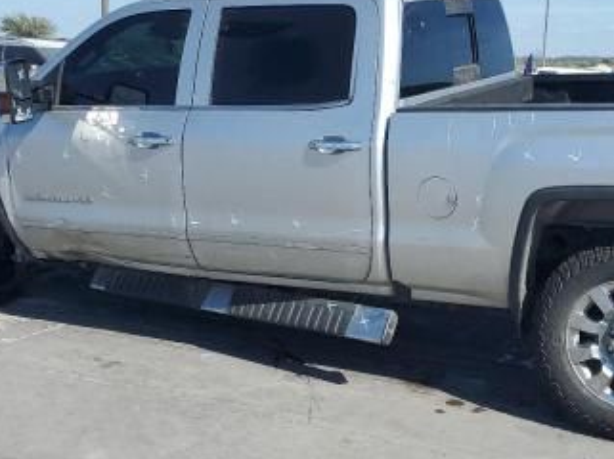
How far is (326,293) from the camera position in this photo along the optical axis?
17.4 ft

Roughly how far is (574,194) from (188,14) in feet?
7.76

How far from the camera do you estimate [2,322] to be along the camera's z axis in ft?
20.4

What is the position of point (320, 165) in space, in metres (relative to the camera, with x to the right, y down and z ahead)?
(0.07, -0.31, 4.74)

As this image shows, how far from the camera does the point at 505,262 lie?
14.3 feet

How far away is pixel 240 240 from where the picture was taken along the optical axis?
16.7 ft

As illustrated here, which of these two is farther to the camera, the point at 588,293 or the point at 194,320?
the point at 194,320

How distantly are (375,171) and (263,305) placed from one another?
99 centimetres

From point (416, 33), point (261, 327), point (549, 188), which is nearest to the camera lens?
point (549, 188)

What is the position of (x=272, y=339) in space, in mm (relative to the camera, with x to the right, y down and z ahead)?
(-202, 655, 5837)

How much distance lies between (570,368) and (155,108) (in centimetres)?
259

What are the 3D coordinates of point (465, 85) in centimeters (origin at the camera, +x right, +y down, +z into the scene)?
(89, -81, 540)

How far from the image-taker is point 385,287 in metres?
4.79

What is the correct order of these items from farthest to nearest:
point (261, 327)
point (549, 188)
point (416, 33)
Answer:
1. point (261, 327)
2. point (416, 33)
3. point (549, 188)

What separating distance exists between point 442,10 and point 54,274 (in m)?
3.72

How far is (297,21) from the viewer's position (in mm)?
4969

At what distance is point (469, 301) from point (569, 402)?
68 centimetres

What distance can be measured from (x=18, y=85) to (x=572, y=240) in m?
3.18

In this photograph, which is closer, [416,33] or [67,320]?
[416,33]

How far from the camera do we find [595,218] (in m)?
4.15

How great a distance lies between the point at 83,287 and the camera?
711cm

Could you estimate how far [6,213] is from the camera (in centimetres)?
592
